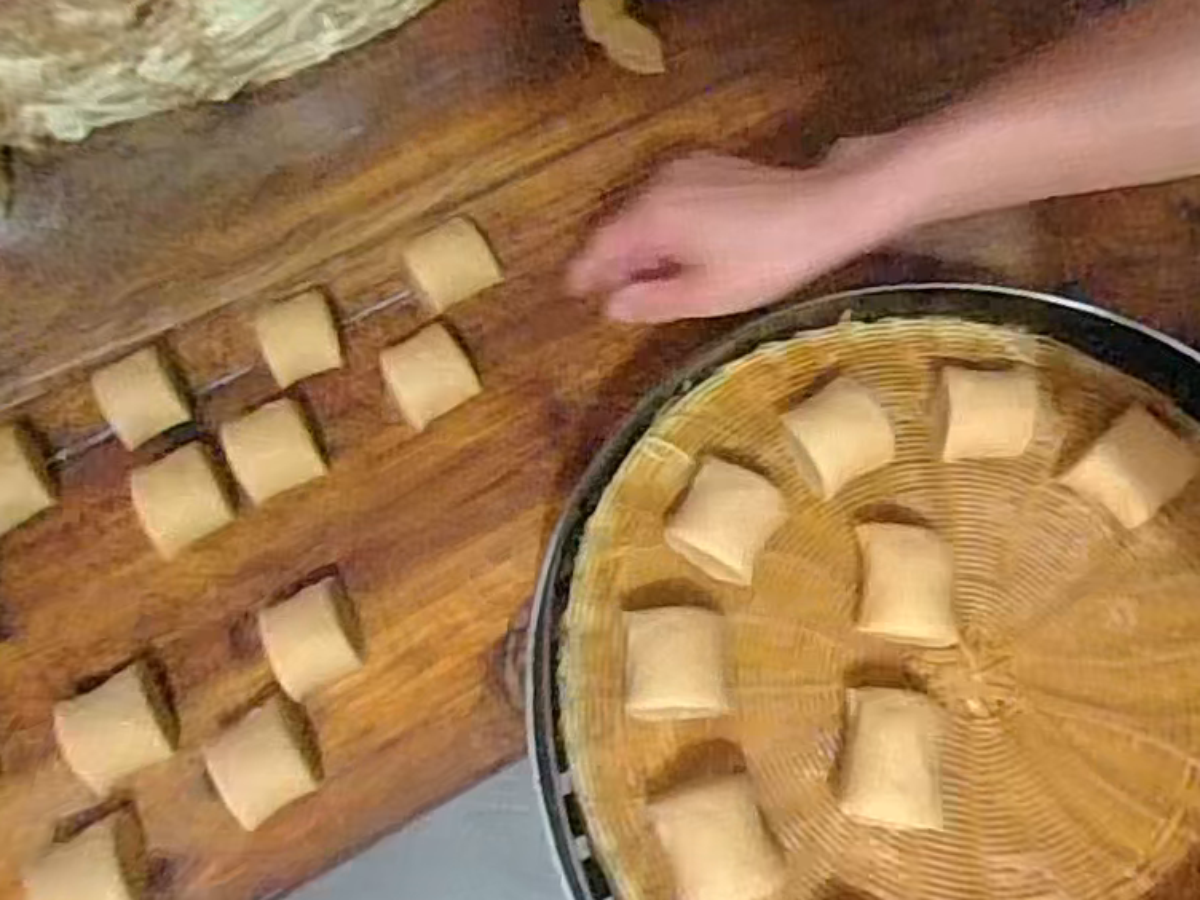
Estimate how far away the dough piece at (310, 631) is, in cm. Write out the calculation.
Edges: (266, 659), (354, 613)
Actual size ≈ 6.0 cm
Size in the image = √((354 - 266)² + (659 - 613)²) = 99 px
Focal length ≈ 960 px
Depth = focal length × actual size / size in the image = 960 × 6.0 / 99 = 58.2 cm
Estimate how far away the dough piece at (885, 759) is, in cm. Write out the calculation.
Edges: (890, 689), (890, 829)
Actual size ≈ 7.3 cm
Size in the image = 829 - 689 = 140 px
Depth = focal length × actual size / size in the image = 960 × 7.3 / 140 = 50.1 cm
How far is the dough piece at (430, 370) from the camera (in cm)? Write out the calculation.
Edges: (407, 337), (450, 411)
Actual size ≈ 5.8 cm
Size in the image = √((450 - 407)² + (411 - 337)²) = 86 px
Depth = focal length × actual size / size in the image = 960 × 5.8 / 86 = 64.7 cm
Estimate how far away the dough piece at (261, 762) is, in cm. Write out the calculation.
Edges: (216, 794), (311, 734)
Actual size ≈ 6.5 cm
Size in the image = √((311 - 216)² + (794 - 734)²) = 112 px
Depth = focal length × actual size / size in the image = 960 × 6.5 / 112 = 55.7 cm
